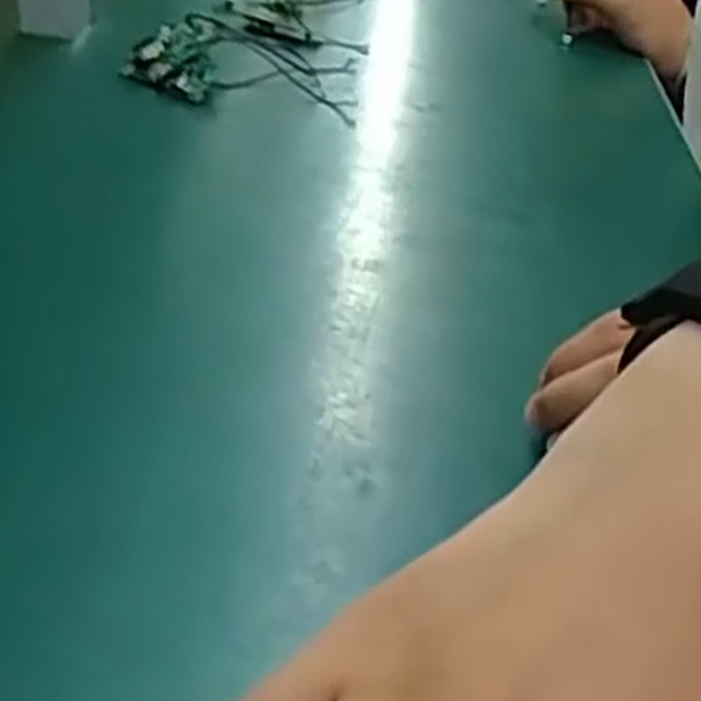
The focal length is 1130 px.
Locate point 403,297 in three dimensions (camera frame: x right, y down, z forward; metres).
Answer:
(0.024, -0.023, 0.501)

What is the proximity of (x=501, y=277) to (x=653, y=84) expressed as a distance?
35.0 cm

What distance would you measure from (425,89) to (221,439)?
1.271ft

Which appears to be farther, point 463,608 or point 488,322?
point 488,322

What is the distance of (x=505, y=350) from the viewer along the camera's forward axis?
47.1cm

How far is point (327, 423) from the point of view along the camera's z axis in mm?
422

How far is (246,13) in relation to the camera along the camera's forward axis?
0.822 meters

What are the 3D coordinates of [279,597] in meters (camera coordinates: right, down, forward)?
(-0.022, 0.075, 0.345)

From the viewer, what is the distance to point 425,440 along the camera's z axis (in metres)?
0.414

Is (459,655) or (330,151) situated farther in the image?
(330,151)

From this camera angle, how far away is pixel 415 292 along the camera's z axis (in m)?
0.505

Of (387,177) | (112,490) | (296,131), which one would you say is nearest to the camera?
(112,490)

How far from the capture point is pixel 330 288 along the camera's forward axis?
0.512 metres

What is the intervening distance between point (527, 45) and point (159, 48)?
28.7 centimetres

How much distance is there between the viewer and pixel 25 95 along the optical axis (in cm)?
67.3

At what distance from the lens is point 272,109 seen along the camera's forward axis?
2.286 feet

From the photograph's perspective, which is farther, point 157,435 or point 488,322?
point 488,322

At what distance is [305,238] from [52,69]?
0.850ft

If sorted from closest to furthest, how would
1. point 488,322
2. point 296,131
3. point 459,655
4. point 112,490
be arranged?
point 459,655 < point 112,490 < point 488,322 < point 296,131

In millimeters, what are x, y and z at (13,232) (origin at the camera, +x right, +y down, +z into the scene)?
(-164, -58, 562)

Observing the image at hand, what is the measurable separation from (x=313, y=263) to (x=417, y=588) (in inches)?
13.35

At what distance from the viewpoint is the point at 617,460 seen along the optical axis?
0.203 meters

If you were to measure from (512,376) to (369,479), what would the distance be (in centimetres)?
9.1
